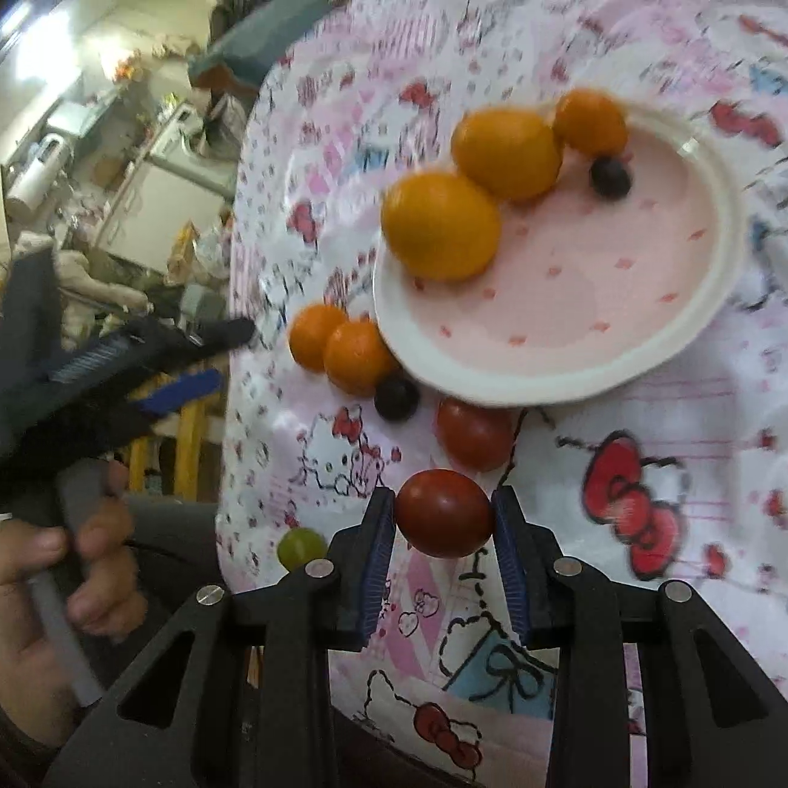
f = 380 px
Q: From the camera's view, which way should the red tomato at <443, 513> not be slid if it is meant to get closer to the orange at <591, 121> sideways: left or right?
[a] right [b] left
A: b
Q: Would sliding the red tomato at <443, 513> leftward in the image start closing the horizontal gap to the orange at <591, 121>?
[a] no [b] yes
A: a
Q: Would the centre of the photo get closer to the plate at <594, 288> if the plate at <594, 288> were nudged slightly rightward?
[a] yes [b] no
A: b
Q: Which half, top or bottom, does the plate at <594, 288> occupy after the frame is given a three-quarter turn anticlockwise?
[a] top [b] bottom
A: b
